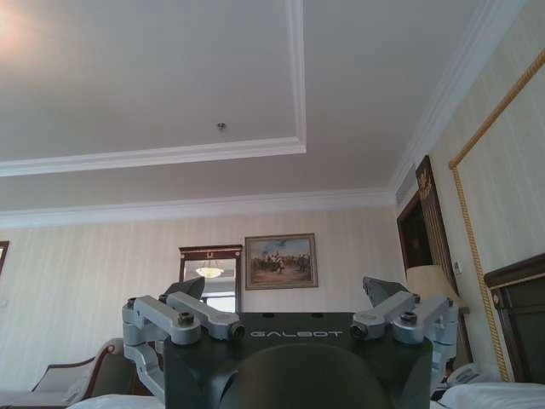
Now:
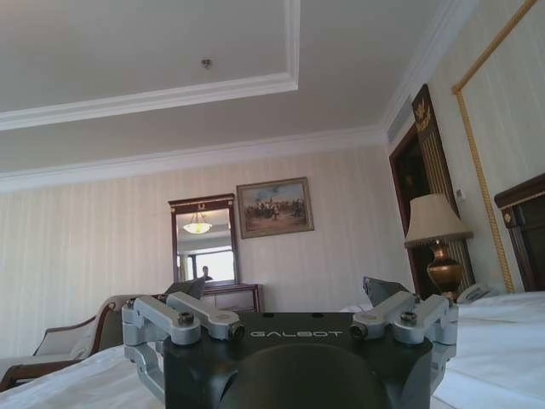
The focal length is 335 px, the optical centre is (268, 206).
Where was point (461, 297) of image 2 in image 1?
[452, 376]
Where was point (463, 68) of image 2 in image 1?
[458, 146]
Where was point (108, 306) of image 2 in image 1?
[107, 348]
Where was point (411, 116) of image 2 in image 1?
[416, 183]
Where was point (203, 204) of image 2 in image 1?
[211, 253]
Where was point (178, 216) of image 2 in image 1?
[187, 262]
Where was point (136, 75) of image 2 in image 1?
[158, 133]
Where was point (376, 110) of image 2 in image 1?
[384, 173]
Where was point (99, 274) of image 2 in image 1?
[105, 313]
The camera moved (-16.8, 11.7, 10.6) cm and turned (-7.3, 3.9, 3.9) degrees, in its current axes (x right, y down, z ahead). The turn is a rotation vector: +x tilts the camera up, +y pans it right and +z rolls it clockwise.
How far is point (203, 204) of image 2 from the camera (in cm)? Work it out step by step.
Same point in image 1: (211, 253)
Lens distortion: small
Corrected for the turn = (211, 253) rotated by (7.3, -3.9, -3.9) degrees = (190, 215)
Shift in x = 190 - 203 = -13 px
Pixels from centre = 190 - 268 = -78 px
Depth = (focal length * move right - pixels from centre * move ahead) / shift = (335 * (-16.8) - (-78) * 10.6) / (-13) = (-5628 - (-826.8)) / (-13) = -4801.2 / (-13) = 369.3 cm
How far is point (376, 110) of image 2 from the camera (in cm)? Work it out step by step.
Same point in image 1: (384, 173)
Lens distortion: small
Corrected for the turn = (384, 173) rotated by (7.3, -3.9, -3.9) degrees = (357, 123)
Shift in x = 357 - 376 = -19 px
Pixels from centre = 357 - 268 = 89 px
Depth = (focal length * move right - pixels from centre * move ahead) / shift = (335 * (-16.8) - 89 * 10.6) / (-19) = (-5628 - 943.4) / (-19) = -6571.4 / (-19) = 345.9 cm
